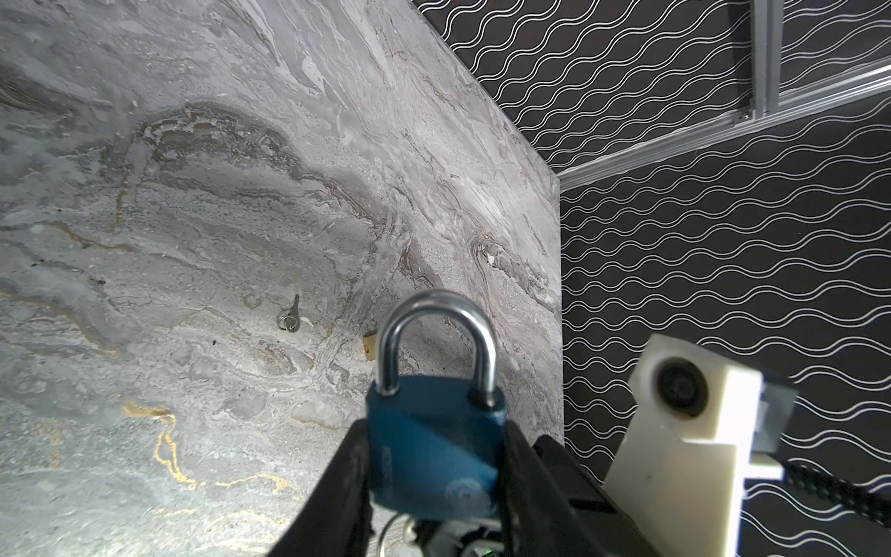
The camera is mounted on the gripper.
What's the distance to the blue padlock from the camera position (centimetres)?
7.9
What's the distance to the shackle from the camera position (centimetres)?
7.6
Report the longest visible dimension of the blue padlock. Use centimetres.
5.6
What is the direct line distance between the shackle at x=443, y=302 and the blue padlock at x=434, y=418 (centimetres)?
2.8
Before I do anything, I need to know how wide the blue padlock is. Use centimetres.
3.6
